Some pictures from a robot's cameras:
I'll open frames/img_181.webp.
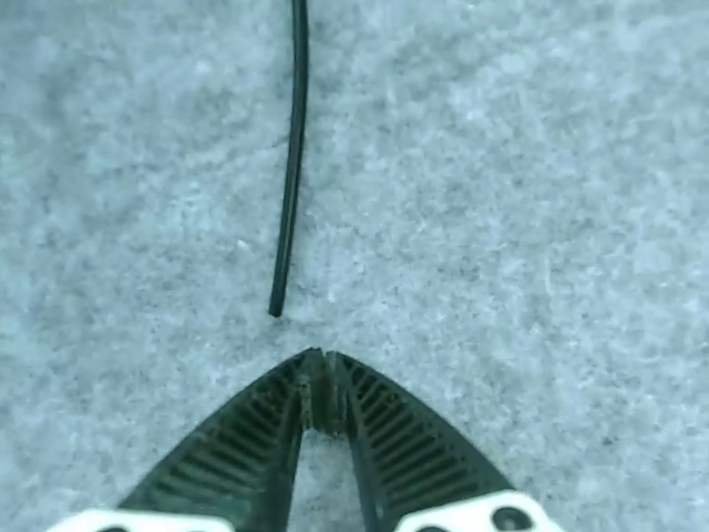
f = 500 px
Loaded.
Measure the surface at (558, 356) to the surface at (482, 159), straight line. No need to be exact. 5 cm
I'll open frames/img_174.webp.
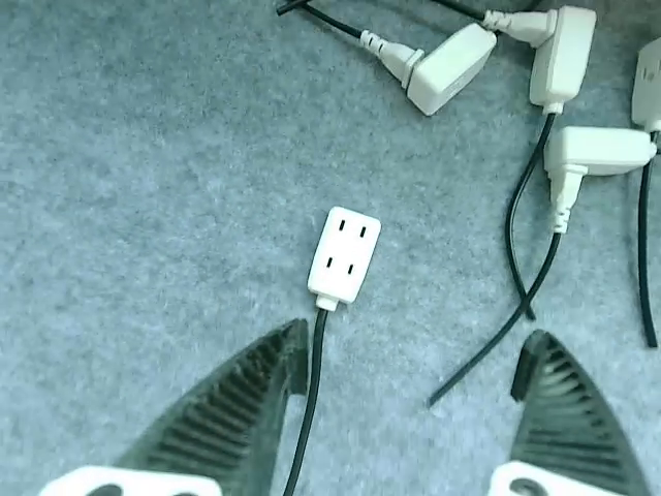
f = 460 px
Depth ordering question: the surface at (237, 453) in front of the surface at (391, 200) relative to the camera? Yes
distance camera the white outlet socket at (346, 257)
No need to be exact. 25 cm
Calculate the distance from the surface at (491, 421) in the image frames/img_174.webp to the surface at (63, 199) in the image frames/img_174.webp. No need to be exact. 28 cm
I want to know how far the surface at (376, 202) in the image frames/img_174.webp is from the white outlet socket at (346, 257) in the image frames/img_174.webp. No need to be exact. 4 cm
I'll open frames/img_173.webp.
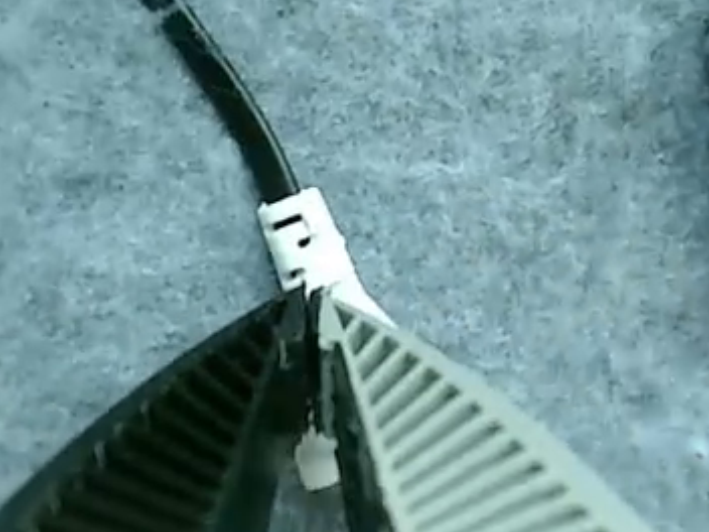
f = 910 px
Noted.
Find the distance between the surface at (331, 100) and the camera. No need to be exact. 13 cm
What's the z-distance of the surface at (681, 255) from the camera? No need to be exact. 14 cm
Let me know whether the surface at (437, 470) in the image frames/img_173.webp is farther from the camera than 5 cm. Yes
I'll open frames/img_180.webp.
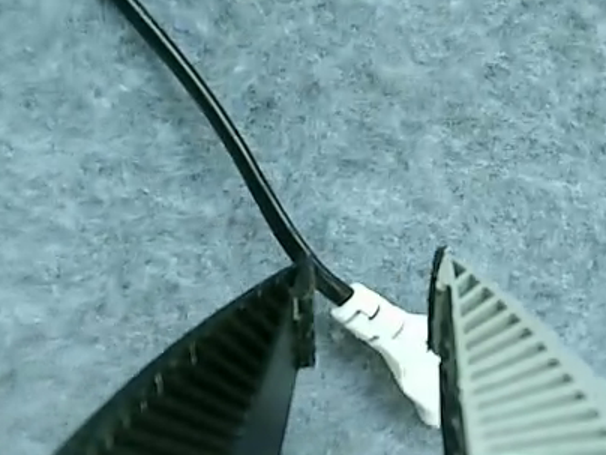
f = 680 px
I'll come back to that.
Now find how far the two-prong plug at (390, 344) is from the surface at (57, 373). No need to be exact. 8 cm
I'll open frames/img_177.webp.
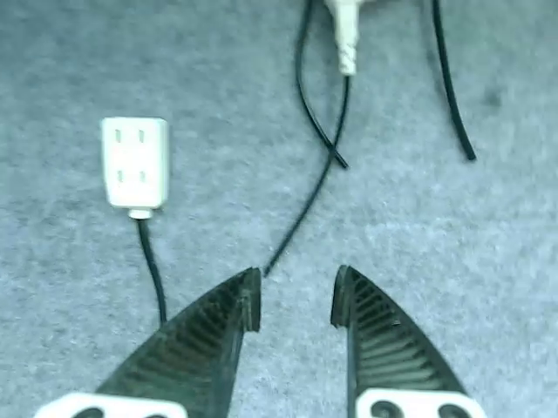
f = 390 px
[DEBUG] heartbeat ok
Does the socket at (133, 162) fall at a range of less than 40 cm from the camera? Yes
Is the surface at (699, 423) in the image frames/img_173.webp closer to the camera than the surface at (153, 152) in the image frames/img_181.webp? No
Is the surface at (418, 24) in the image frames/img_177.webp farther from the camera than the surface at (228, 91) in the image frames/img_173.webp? Yes
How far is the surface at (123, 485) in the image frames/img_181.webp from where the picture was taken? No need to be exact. 13 cm
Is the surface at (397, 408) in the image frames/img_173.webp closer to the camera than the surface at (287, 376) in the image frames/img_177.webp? Yes
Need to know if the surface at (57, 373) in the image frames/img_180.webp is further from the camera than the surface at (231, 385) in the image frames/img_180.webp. Yes
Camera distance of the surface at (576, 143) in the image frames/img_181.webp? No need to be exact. 11 cm
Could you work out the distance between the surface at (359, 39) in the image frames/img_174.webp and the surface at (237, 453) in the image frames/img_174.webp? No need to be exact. 26 cm
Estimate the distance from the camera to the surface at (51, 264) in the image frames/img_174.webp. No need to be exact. 26 cm
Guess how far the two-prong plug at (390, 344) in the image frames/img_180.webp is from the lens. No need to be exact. 15 cm
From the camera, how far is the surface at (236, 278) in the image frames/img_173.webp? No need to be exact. 13 cm
